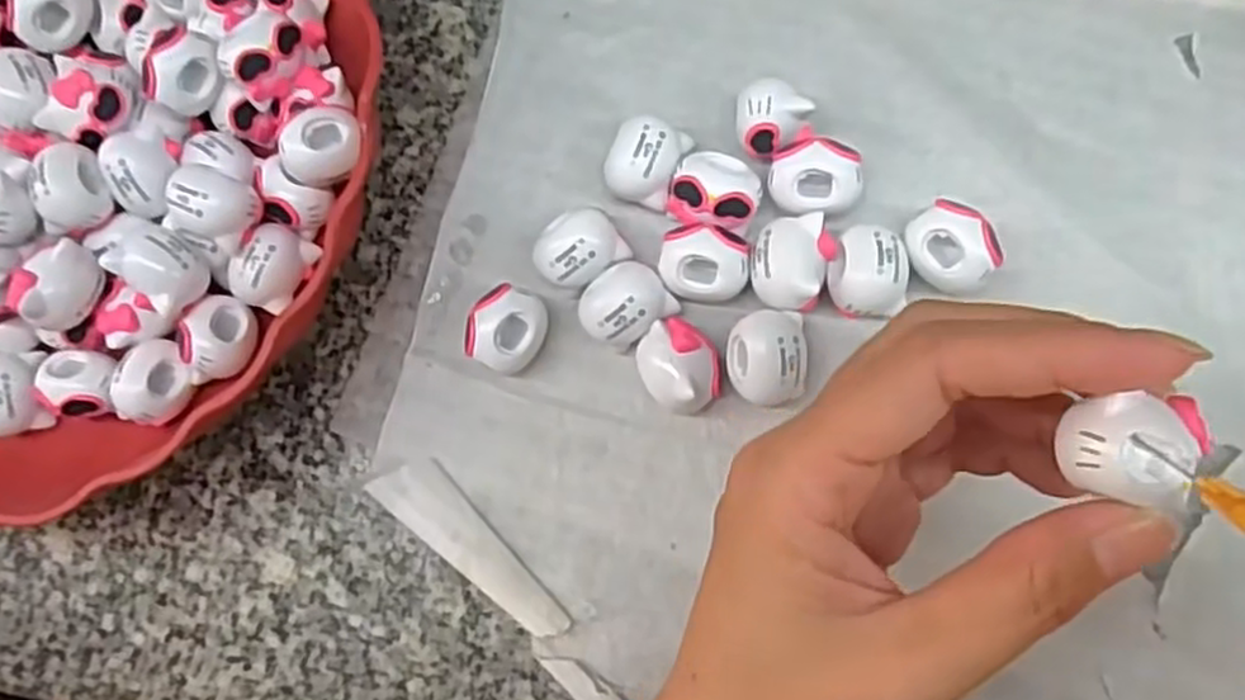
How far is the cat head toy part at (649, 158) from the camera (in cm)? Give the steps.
Edge pixels: (663, 120), (625, 201)
Real size ≈ 2.7 cm
Size in the image = √((663 - 625)² + (201 - 120)²) = 89 px
Focal length ≈ 900 px
Depth = focal length · real size / size in the image = 900 · 2.7 / 89 = 27.3 cm
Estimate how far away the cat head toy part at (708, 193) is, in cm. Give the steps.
Edge pixels: (669, 182), (761, 202)
Real size ≈ 2.7 cm
Size in the image = √((761 - 669)² + (202 - 182)²) = 94 px
Depth = focal length · real size / size in the image = 900 · 2.7 / 94 = 25.9 cm
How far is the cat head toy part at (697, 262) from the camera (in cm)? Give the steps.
Edge pixels: (657, 264), (749, 264)
Real size ≈ 2.6 cm
Size in the image = 749 - 657 = 92 px
Depth = focal length · real size / size in the image = 900 · 2.6 / 92 = 25.4 cm
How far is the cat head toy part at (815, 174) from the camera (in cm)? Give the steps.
Edge pixels: (767, 179), (863, 179)
Real size ≈ 2.7 cm
Size in the image = 863 - 767 = 96 px
Depth = focal length · real size / size in the image = 900 · 2.7 / 96 = 25.3 cm
